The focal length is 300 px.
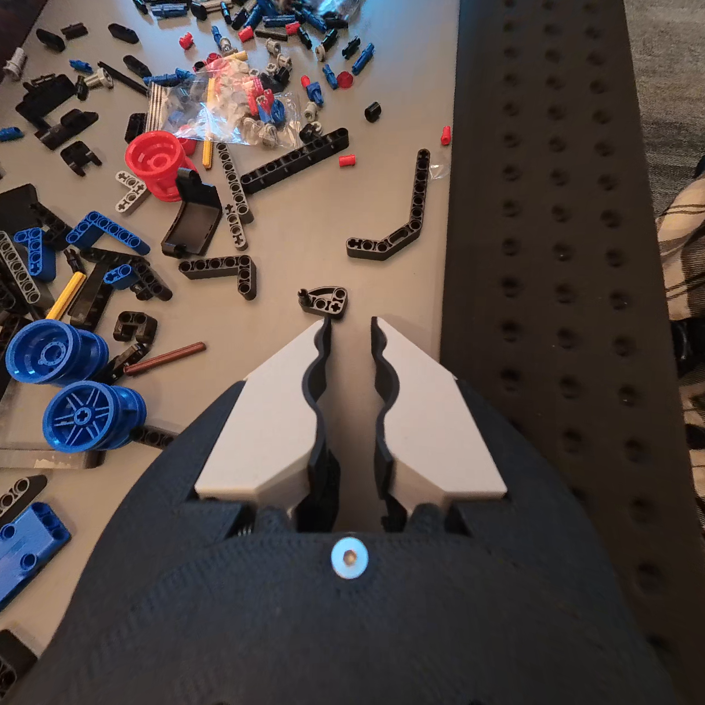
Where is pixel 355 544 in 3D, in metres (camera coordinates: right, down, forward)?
(0.001, 0.033, 0.051)

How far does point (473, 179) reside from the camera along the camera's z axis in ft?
0.511

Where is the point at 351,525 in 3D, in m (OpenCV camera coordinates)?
(0.000, 0.076, 0.131)

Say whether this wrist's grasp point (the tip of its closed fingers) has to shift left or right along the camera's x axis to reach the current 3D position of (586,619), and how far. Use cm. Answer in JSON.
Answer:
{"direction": "right", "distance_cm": 3.6}

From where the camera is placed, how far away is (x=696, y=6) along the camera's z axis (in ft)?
3.988

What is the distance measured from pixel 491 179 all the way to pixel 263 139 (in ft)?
0.445

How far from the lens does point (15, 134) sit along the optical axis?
19.2 cm

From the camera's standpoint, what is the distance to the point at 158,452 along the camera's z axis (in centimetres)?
14.2

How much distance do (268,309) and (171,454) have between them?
0.328 ft

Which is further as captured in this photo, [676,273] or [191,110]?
[191,110]

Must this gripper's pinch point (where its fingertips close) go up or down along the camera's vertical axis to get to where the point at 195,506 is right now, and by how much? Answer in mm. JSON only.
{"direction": "down", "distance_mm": 47}

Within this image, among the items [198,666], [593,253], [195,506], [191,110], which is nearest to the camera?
[198,666]

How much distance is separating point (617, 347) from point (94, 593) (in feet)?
0.590

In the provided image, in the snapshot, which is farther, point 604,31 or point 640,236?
point 604,31

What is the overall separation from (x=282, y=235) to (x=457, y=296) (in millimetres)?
103

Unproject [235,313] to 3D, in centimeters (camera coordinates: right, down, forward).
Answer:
(-6.3, -2.1, 15.9)

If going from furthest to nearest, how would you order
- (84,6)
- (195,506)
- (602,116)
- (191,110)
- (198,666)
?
1. (84,6)
2. (191,110)
3. (602,116)
4. (195,506)
5. (198,666)

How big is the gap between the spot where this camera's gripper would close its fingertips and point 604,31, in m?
0.230

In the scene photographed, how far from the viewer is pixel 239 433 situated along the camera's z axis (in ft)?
0.250

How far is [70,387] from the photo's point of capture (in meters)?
0.131

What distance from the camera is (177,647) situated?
40mm

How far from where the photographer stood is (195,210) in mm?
173

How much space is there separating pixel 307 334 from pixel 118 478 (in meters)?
0.115

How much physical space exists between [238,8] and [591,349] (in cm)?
33.1

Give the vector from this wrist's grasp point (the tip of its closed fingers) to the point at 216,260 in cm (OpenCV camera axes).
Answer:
(-7.3, -3.4, 0.7)

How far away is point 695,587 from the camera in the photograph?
10.4 cm

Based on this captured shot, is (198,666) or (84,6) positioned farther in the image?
(84,6)
